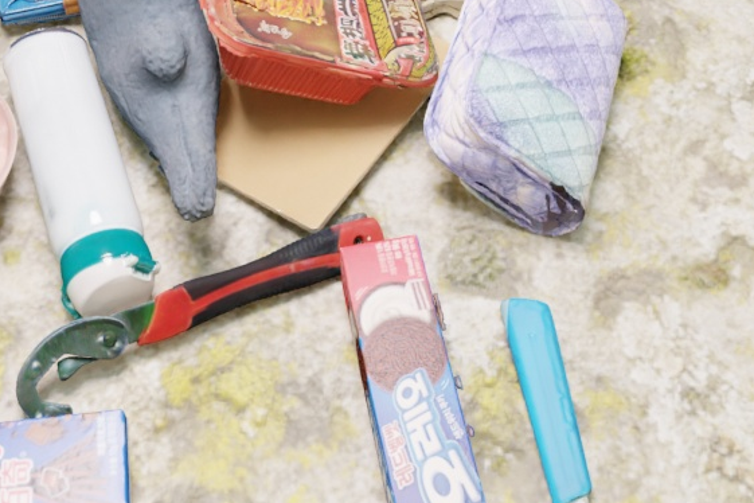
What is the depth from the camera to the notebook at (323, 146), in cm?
95.4
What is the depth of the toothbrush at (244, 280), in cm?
86.4
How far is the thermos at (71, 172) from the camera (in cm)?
88.4
